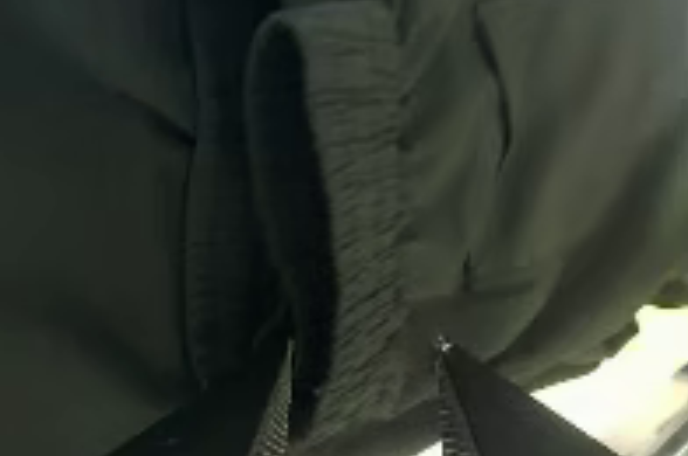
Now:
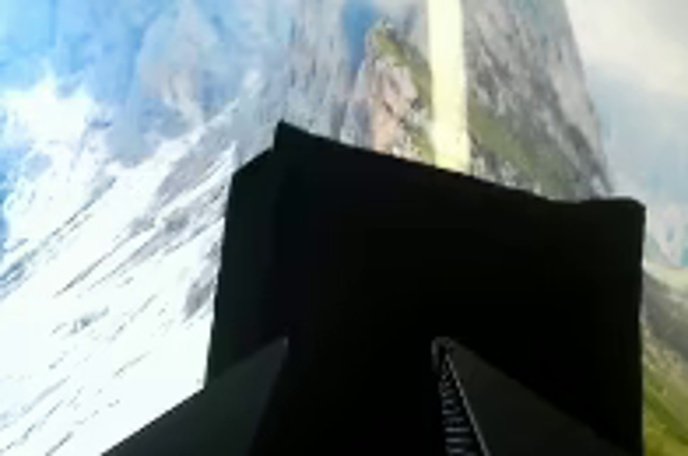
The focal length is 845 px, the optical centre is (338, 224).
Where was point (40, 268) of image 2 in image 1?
out of view
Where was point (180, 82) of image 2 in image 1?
out of view
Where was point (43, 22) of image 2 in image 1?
out of view
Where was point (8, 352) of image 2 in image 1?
out of view
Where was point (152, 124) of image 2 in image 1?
out of view
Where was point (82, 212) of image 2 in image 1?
out of view
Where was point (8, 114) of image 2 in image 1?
out of view
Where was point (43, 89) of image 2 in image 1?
out of view
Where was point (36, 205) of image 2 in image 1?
out of view
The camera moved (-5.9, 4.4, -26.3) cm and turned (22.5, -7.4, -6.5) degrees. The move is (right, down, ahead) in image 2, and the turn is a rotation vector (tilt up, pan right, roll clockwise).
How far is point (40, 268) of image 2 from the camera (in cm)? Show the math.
Match in image 1: out of view, so can't triangulate
Estimated depth ≈ 41.1 cm
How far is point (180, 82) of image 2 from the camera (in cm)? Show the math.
Match in image 1: out of view, so can't triangulate
Estimated depth ≈ 46.0 cm
